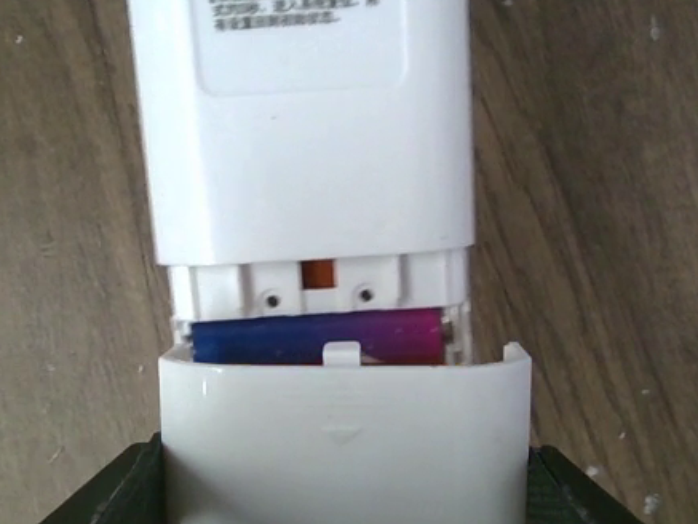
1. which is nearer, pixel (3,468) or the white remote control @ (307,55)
white remote control @ (307,55)
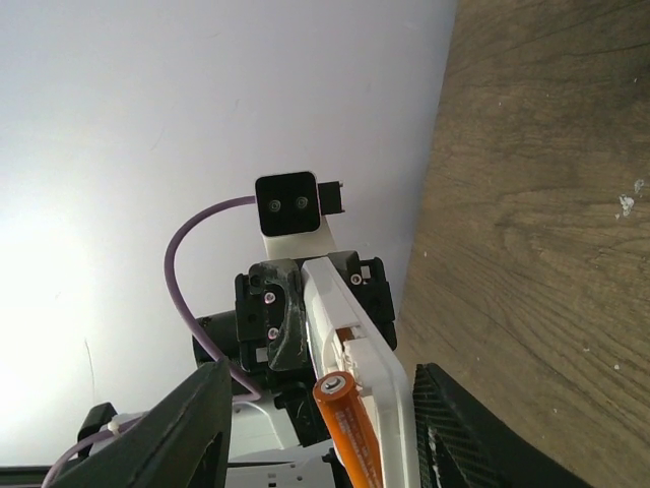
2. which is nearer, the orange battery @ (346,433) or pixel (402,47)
orange battery @ (346,433)
